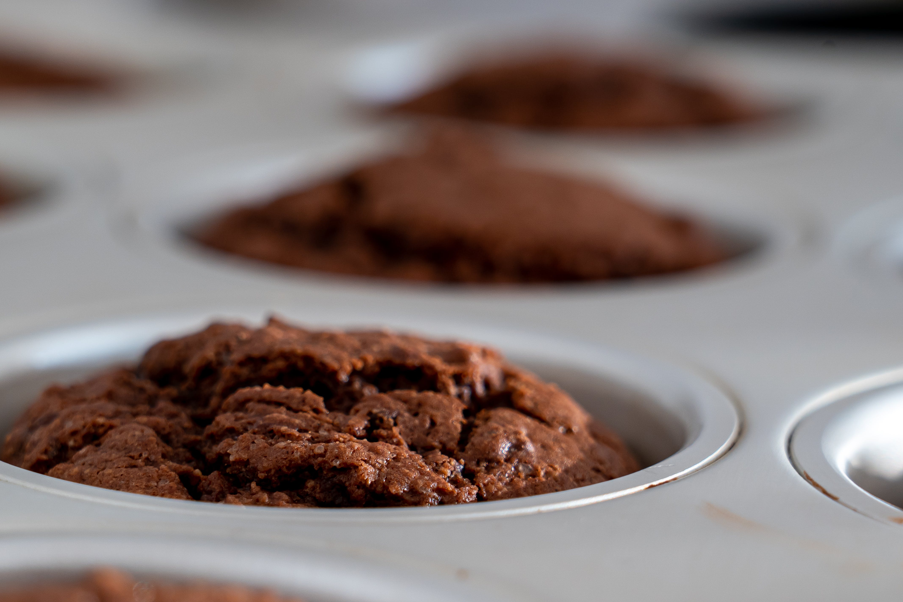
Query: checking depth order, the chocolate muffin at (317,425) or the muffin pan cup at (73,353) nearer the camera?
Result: chocolate muffin
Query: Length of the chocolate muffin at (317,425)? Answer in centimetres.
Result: 5.2
